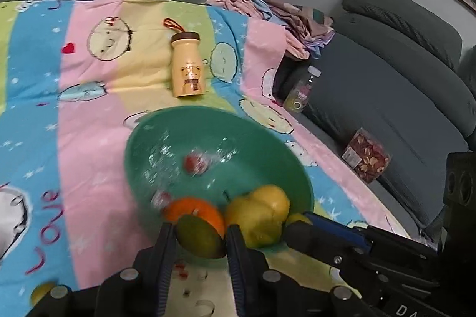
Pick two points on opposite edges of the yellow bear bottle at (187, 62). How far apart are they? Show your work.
Physical size ≈ 6.5 cm
Endpoints: (170, 64), (202, 62)
Size in the image = √((202 - 170)² + (64 - 62)²) = 32 px
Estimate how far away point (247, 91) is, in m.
0.65
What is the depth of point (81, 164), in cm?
27.8
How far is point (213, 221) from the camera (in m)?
0.22
